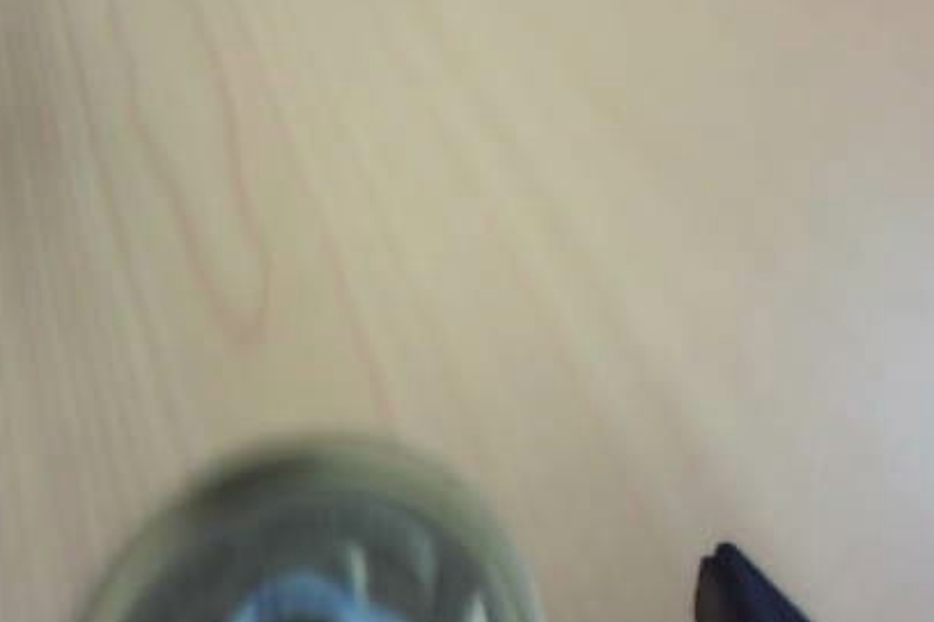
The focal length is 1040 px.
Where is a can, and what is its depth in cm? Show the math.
Pixel: (327, 586)
Opposite edges: (102, 584), (531, 584)
Size in pixels = 531 - 102 = 429 px
Real size ≈ 8.3 cm
Distance from the camera = focal length * real size / size in pixels = 1040 * 8.3 / 429 = 20.1 cm
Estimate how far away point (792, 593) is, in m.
0.183
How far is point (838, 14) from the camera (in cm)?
27.2
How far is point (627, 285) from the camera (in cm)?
22.9
